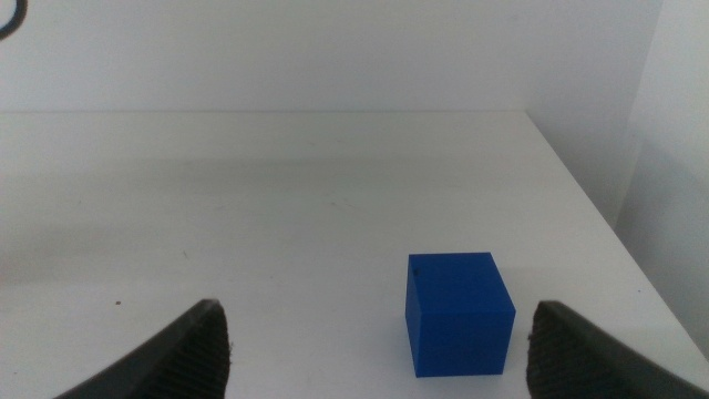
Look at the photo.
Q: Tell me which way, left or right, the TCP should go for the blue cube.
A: right
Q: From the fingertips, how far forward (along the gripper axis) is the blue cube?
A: roughly 12.7 cm
